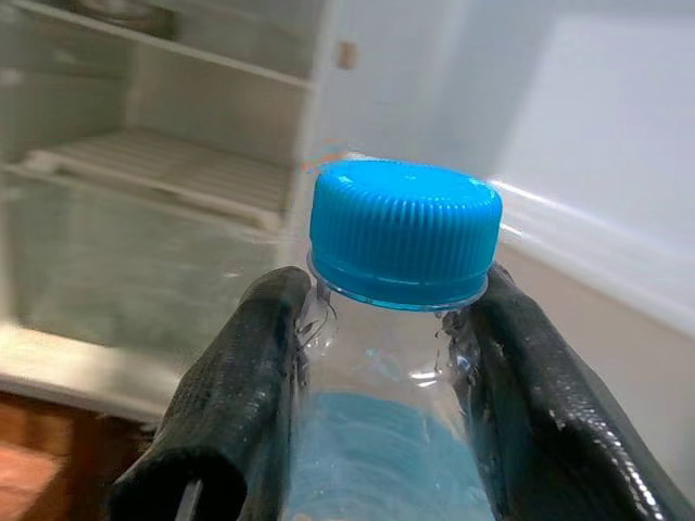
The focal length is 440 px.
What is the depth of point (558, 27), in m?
0.232
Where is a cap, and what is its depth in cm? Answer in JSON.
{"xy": [404, 232], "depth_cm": 6.4}
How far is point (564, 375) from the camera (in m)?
0.061
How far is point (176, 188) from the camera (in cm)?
51.9
